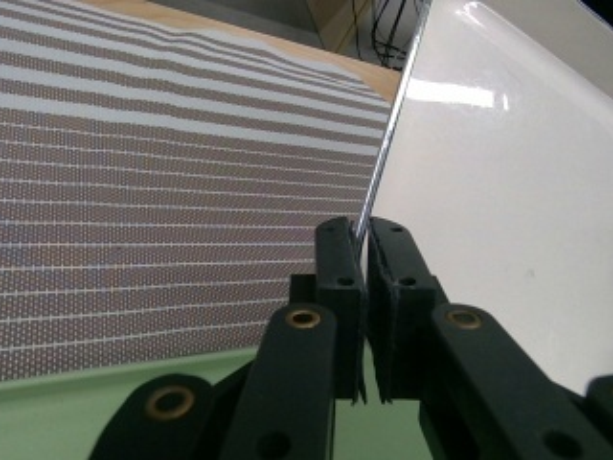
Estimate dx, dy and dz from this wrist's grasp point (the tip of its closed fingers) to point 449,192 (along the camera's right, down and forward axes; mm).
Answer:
(37, -20, 30)

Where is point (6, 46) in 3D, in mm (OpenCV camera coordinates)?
(-185, -113, 259)

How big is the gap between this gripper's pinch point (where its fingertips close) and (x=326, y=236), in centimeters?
1.8

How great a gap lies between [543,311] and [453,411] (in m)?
0.102

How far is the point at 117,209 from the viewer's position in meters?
0.233

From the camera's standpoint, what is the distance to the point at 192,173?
0.270 m

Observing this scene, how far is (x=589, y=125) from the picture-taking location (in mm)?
181

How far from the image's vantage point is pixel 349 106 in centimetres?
39.4

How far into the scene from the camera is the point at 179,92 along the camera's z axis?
0.303 metres

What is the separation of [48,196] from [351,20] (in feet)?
4.960

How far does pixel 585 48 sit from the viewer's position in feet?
0.573

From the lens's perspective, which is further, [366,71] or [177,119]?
[366,71]

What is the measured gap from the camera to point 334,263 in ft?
0.281

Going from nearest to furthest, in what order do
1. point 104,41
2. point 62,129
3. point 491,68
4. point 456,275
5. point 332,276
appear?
point 332,276, point 456,275, point 491,68, point 62,129, point 104,41

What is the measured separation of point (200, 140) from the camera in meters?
0.288

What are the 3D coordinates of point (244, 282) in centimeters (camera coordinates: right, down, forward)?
(-3.6, 3.1, 24.4)

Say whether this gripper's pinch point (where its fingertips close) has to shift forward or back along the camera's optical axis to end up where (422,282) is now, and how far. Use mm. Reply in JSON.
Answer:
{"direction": "back", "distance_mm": 39}

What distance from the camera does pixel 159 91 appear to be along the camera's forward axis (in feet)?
0.968

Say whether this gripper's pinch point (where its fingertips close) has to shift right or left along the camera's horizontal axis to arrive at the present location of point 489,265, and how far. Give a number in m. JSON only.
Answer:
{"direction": "right", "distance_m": 0.052}

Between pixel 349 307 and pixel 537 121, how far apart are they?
14.2cm

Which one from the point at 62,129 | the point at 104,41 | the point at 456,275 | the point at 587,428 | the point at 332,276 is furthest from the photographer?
the point at 104,41

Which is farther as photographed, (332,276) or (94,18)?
(94,18)

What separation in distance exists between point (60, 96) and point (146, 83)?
0.057 m

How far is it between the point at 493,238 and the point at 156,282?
0.166 meters

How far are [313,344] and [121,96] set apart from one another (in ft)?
0.878

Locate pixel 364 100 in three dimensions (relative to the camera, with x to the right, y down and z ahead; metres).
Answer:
(0.058, -0.129, 0.412)
